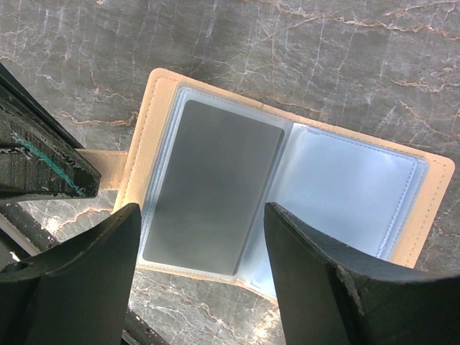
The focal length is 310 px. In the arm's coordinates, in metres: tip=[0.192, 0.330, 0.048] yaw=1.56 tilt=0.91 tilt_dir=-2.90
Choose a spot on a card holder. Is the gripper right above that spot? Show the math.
Card holder: at (228, 154)
Spot straight below the gripper: (209, 206)
Error right in the picture ~ 0.010 m
Error up in the picture ~ 0.027 m
Picture right, in the arm's axes = (cos(yaw), sin(yaw)) = (cos(1.56), sin(1.56)) = (0.011, 1.000)
Picture up, in the arm's axes = (-sin(yaw), cos(yaw)) = (-1.000, 0.011)
Move = error right * picture right + error up * picture up = 0.010 * (0.011, 1.000) + 0.027 * (-1.000, 0.011) = (-0.027, 0.010) m
Target = tip + move = (0.192, 0.330) + (-0.027, 0.010) = (0.165, 0.340) m
Length of the move = sqrt((-0.027)**2 + 0.010**2) = 0.029 m
Lined up (within 0.02 m)? 0.029 >= 0.02, so no
